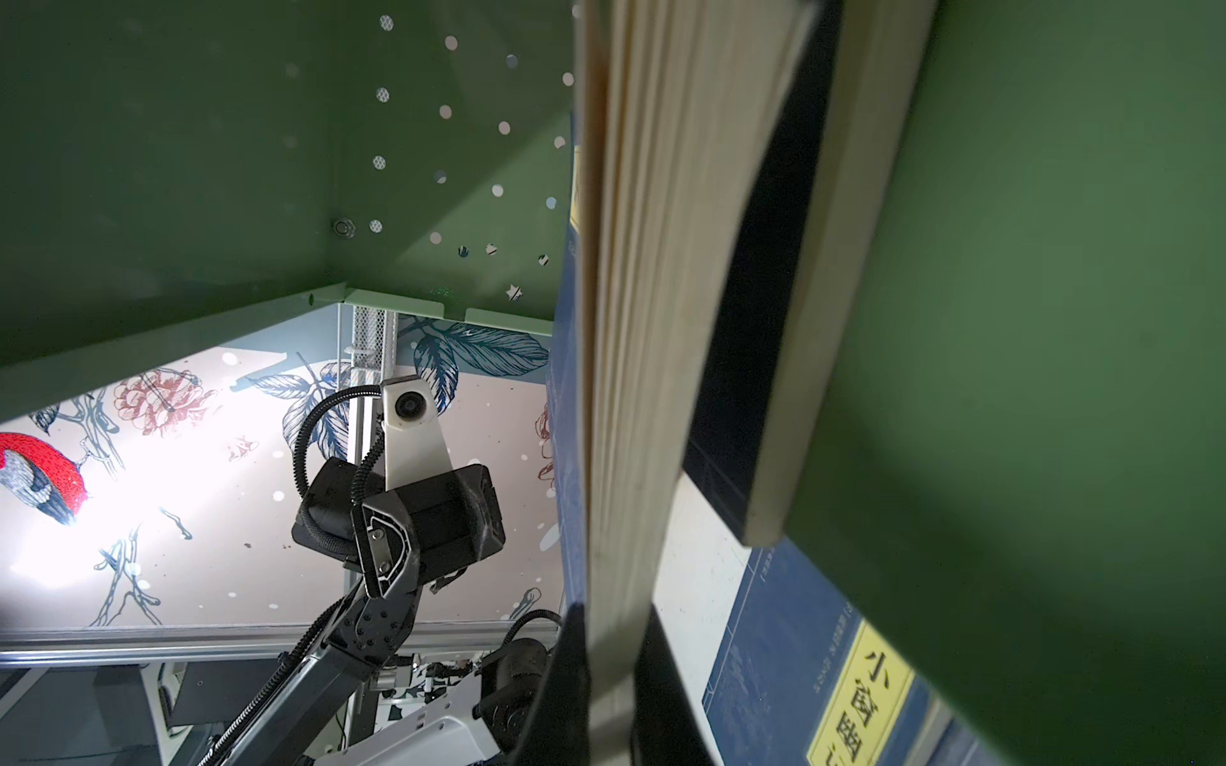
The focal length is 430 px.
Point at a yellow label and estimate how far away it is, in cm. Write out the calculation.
Pixel: (875, 679)
Endpoints: (833, 690), (896, 716)
Size in pixels = √((896 - 833)² + (716 - 690)²) = 68 px
Real size ≈ 3.0 cm
Distance from the camera = focal length · real size / size in pixels = 430 · 3.0 / 68 = 19.0 cm
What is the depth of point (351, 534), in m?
0.36
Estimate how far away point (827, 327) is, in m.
0.07
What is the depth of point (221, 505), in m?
0.66
